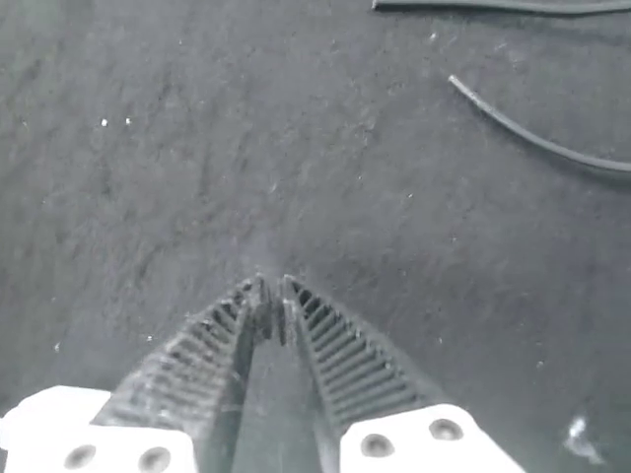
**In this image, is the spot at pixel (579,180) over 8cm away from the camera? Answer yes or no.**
yes

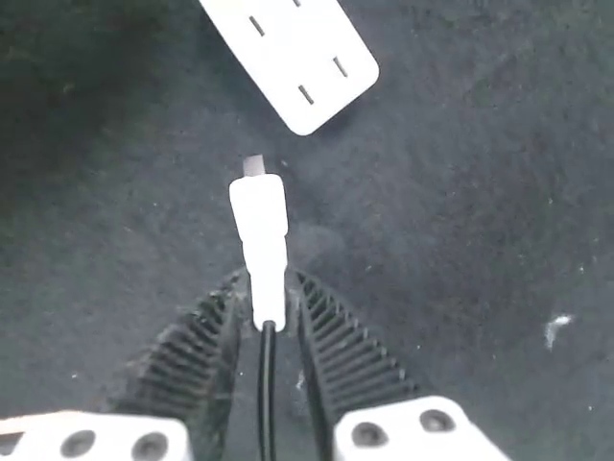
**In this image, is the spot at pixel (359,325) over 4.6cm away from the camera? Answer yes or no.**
yes

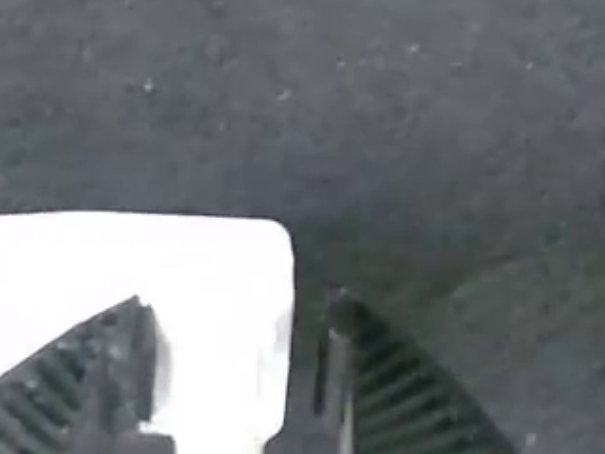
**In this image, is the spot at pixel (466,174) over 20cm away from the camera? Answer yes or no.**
no

